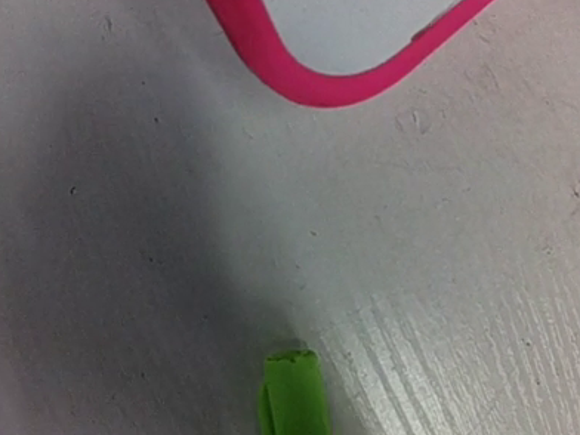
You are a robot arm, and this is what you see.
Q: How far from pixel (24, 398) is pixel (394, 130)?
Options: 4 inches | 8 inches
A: 4 inches
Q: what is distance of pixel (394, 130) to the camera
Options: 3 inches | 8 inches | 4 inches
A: 4 inches
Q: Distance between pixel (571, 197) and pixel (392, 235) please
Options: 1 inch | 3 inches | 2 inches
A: 2 inches
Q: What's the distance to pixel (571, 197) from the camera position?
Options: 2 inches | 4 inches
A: 4 inches
